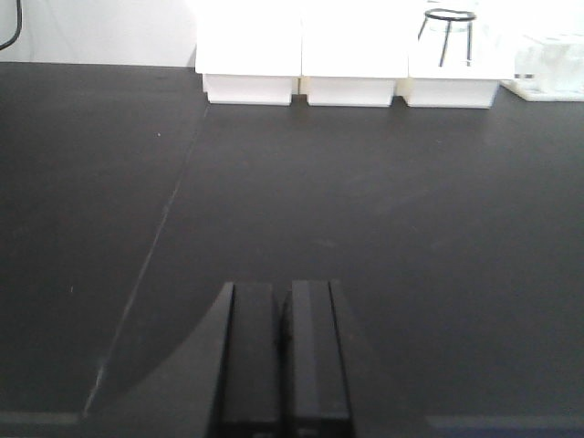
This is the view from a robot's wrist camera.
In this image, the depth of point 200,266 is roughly 36.7 cm.
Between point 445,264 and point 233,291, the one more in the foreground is point 233,291.
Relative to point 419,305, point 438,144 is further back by 26.1 cm.
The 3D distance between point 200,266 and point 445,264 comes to 20.3 cm.
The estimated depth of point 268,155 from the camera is 55.5 cm.
